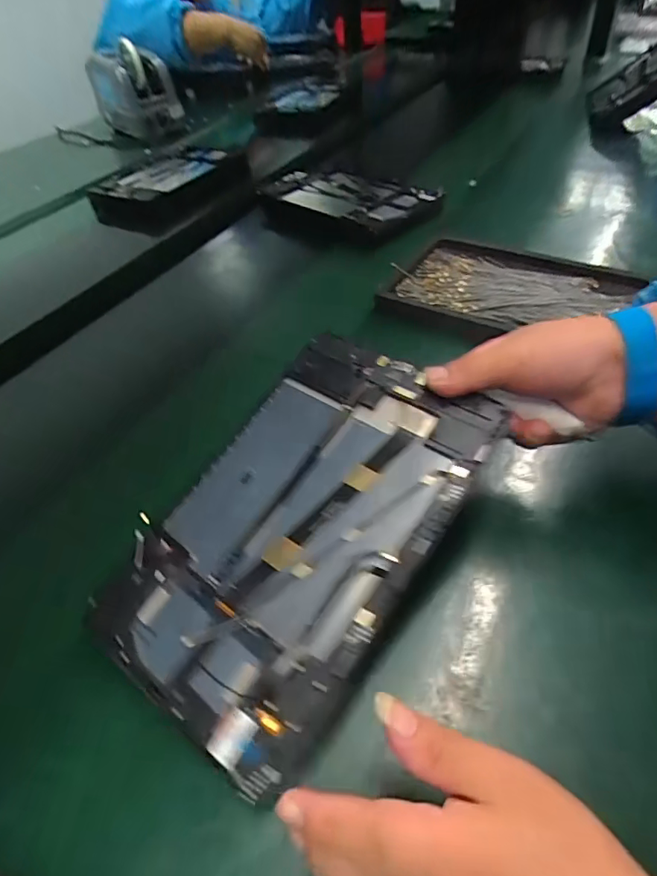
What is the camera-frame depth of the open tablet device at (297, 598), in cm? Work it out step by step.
Edge pixels: (484, 395), (247, 799)
Real size across the view ≈ 27.4 cm
Size in the image = √((484 − 247)² + (799 − 395)²) = 468 px
Focal length ≈ 500 px
Depth = focal length × real size / size in the image = 500 × 27.4 / 468 = 29.3 cm
